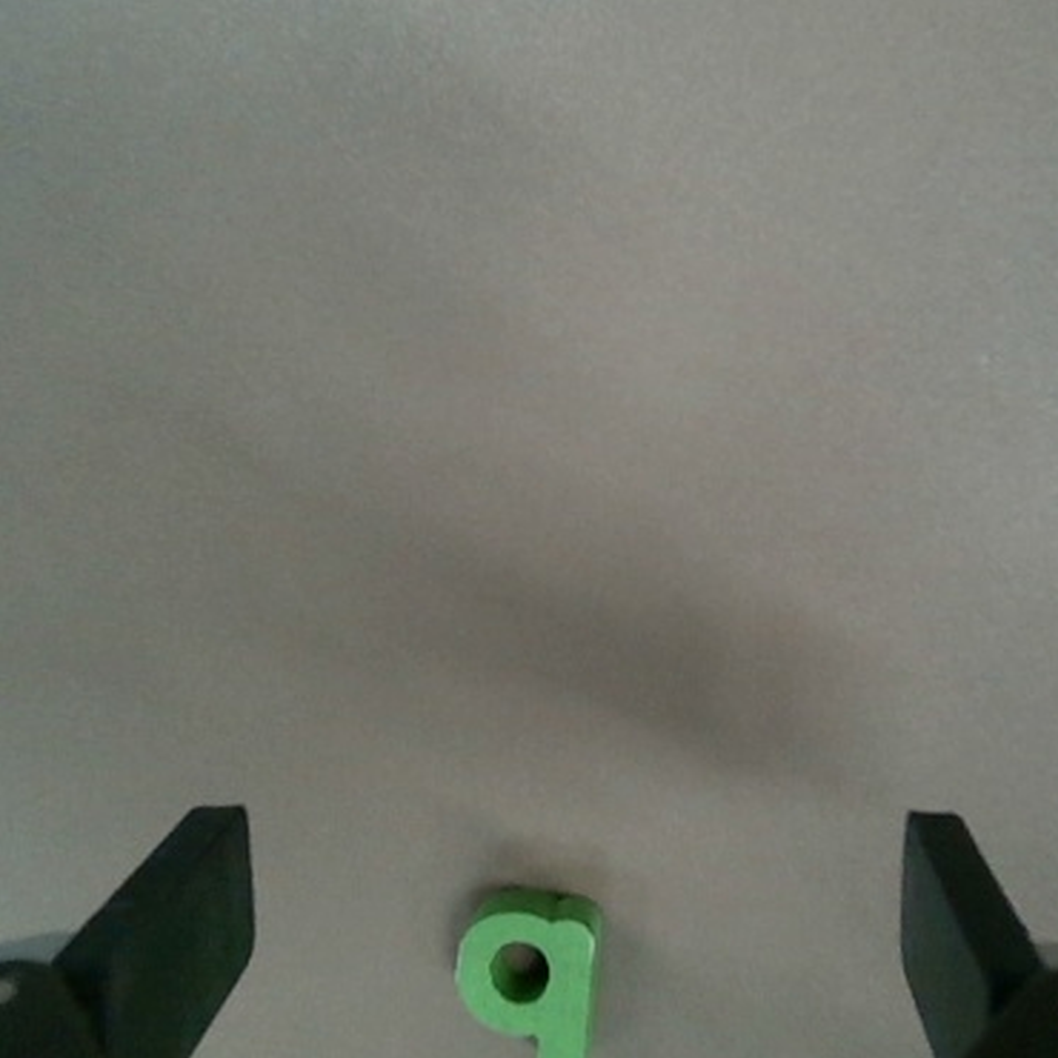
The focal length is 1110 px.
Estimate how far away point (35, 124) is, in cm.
18.3
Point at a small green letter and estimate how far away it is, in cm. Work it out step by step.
Location: (527, 973)
Edge pixels: (459, 982), (594, 990)
Apparent size = √((594 − 459)² + (990 − 982)²) = 135 px
Real size ≈ 2.3 cm
Distance from the camera = focal length × real size / apparent size = 1110 × 2.3 / 135 = 18.9 cm
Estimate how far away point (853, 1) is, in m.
0.170
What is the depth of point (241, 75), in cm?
17.9
